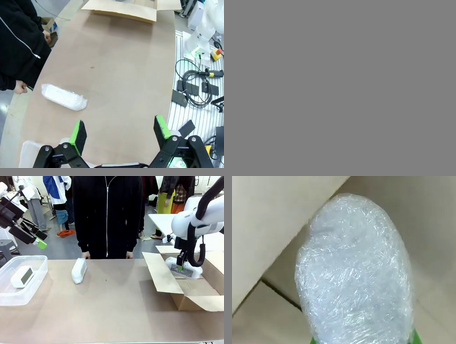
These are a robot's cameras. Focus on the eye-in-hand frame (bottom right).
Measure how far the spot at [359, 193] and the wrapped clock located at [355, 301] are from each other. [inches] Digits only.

5.0

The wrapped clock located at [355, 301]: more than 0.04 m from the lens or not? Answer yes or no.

Yes.

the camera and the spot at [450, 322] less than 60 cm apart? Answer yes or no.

Yes.

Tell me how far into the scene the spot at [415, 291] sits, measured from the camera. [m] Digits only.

0.242

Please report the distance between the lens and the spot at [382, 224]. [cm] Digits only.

10.8

